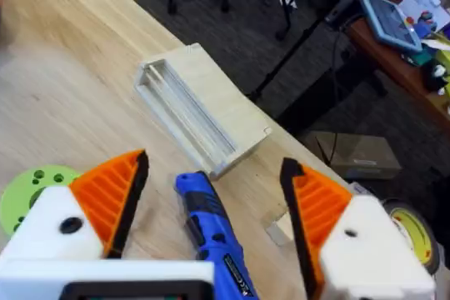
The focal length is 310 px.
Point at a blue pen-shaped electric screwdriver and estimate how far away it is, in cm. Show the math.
Location: (219, 249)
Opposite edges: (195, 244), (233, 231)
Size in pixels = √((233 - 195)² + (244 - 231)²) = 40 px
Actual size ≈ 4.6 cm
Depth = focal length × actual size / size in pixels = 310 × 4.6 / 40 = 35.6 cm
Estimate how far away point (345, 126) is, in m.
2.16
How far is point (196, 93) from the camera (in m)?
0.42
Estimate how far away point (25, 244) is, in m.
0.11
